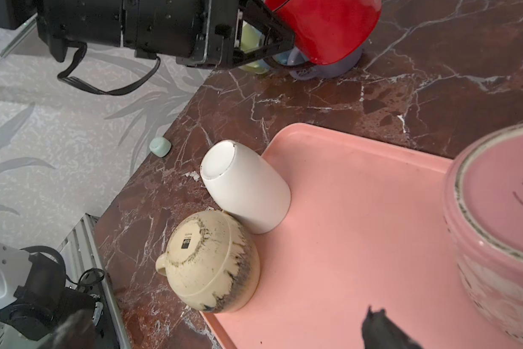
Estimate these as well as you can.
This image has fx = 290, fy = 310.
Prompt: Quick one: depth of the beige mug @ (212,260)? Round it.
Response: 0.28 meters

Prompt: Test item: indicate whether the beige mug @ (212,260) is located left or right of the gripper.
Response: Left

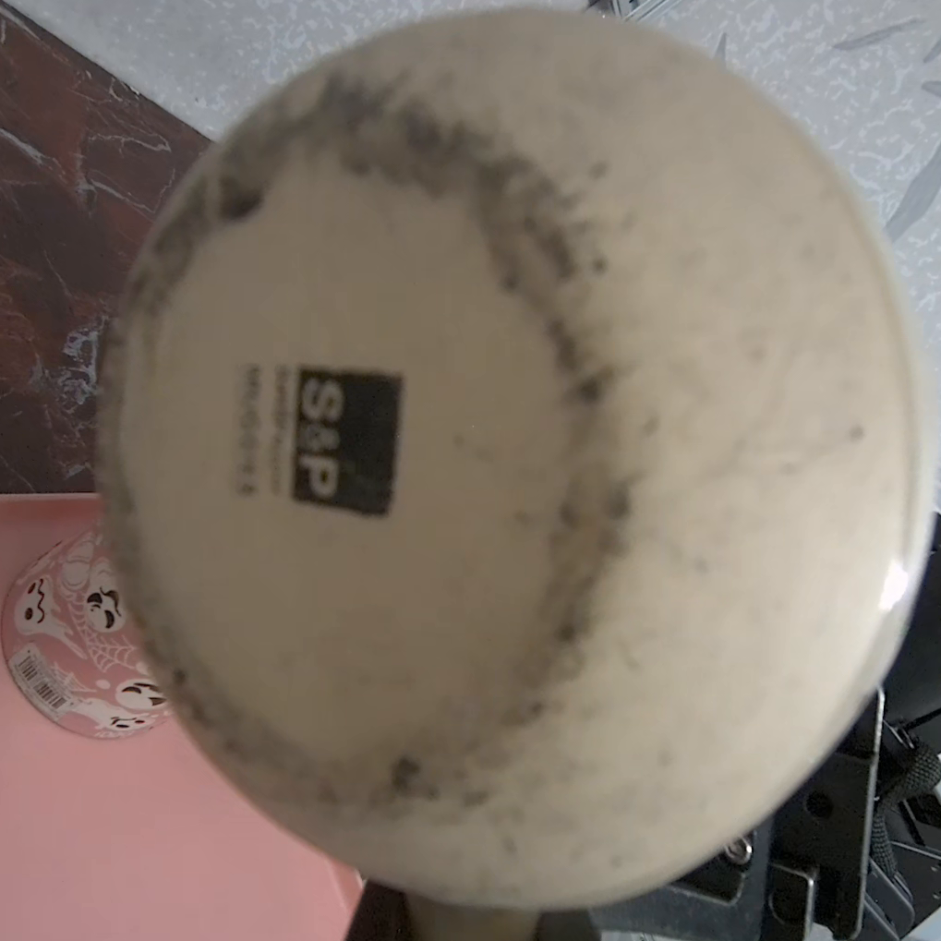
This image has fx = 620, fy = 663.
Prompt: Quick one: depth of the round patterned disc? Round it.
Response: 0.23 meters

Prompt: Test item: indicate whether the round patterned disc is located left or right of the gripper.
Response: Left

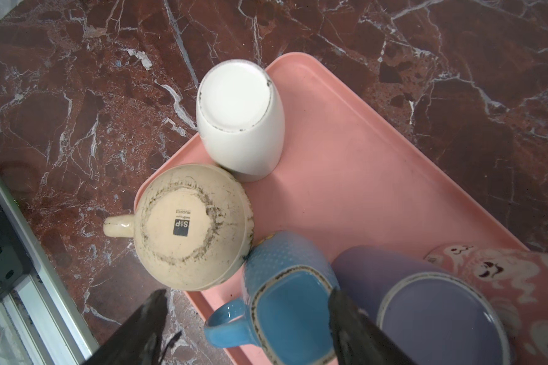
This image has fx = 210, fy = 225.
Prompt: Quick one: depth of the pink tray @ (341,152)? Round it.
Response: 0.23 meters

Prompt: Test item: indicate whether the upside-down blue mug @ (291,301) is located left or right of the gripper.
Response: Right

